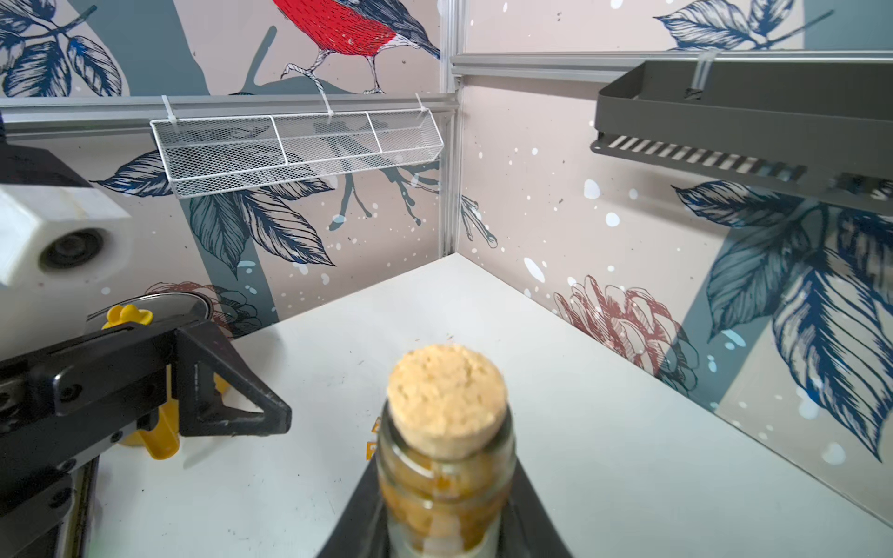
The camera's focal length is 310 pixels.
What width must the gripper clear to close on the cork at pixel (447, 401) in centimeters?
2.2 cm
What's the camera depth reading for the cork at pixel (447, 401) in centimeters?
5.9 cm
